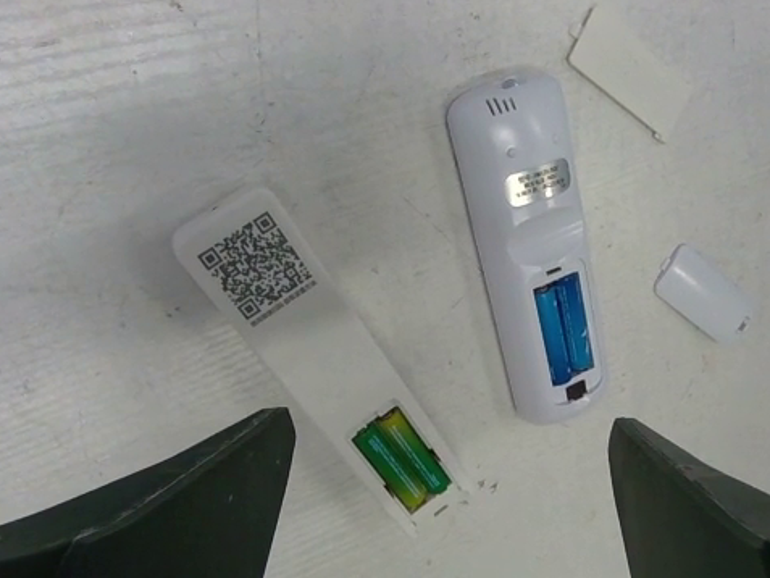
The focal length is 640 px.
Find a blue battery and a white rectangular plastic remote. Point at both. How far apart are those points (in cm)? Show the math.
Blue battery: pixel (546, 301), depth ≈ 25.1 cm
White rectangular plastic remote: pixel (507, 123), depth ≈ 22.0 cm
Gap across the image ≈ 6.1 cm
Depth gap = 25.1 − 22.0 = 3.1 cm
Distance = √(gap across the image² + depth gap²) = √(6.1² + 3.1²) = 6.8 cm
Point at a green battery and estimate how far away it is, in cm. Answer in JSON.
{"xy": [405, 441], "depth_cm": 24.5}
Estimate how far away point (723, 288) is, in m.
0.312
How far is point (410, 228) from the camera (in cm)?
23.8
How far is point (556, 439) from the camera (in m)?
0.304
